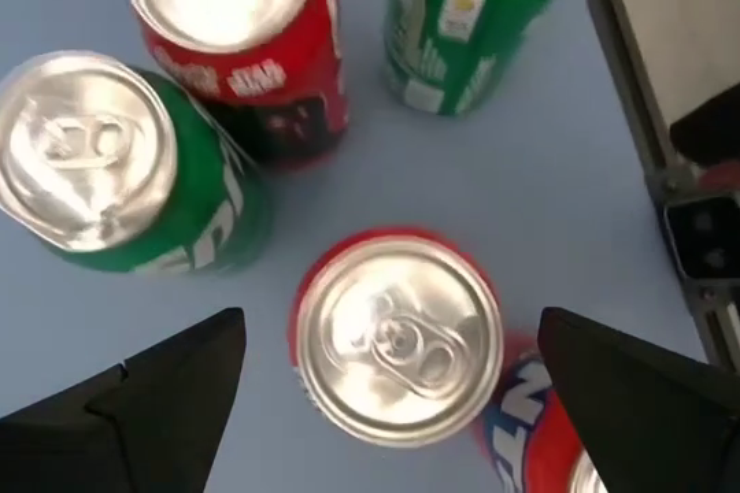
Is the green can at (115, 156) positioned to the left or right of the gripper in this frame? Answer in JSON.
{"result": "left"}
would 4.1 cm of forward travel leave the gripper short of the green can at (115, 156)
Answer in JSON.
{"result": false}
